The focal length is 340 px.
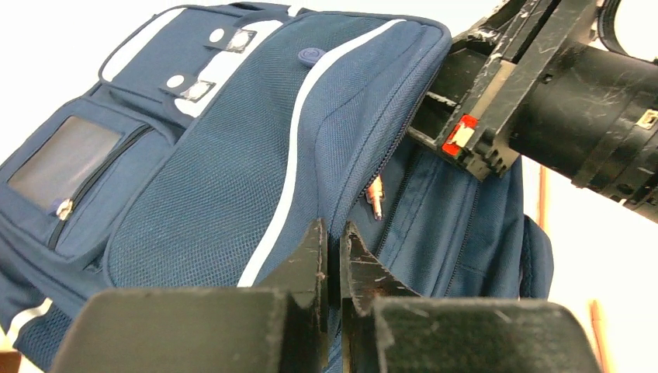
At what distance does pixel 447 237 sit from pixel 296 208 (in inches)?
3.53

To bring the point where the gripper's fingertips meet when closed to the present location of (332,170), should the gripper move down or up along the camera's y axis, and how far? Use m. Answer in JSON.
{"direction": "up", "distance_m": 0.026}

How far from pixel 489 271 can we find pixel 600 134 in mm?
104

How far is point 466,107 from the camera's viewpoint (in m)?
0.160

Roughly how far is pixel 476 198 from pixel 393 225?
5.9 centimetres

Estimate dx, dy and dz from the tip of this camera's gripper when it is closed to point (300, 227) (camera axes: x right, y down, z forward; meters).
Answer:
(-0.015, -0.001, 0.003)

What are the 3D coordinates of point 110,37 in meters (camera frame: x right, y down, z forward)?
(-0.322, -0.214, 0.476)

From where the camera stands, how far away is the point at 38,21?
1.400 feet

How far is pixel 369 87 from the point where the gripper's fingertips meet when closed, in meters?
0.068

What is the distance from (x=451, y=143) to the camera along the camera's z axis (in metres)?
0.162

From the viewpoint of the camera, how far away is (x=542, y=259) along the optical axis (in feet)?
0.708

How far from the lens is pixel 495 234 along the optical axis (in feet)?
0.681

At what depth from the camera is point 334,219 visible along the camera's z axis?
0.407ft

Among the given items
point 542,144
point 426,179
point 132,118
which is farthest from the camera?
point 132,118

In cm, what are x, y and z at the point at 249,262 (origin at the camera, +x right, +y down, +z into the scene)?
(-4.0, 3.5, 15.5)

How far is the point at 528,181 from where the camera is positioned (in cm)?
32.9

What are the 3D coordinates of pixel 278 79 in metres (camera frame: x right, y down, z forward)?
(-0.035, -0.065, 0.205)

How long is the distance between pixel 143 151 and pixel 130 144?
1.3 cm

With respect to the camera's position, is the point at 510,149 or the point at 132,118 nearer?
the point at 510,149

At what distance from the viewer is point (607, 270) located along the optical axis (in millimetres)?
283

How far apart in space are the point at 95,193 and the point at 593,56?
0.287 metres

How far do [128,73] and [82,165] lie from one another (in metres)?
0.095

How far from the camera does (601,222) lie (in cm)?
30.4

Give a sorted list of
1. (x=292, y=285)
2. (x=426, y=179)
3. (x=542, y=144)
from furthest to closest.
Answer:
1. (x=426, y=179)
2. (x=542, y=144)
3. (x=292, y=285)

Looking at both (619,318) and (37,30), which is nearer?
(619,318)

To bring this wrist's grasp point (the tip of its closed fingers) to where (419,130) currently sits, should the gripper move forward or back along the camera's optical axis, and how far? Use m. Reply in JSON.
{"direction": "forward", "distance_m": 0.037}
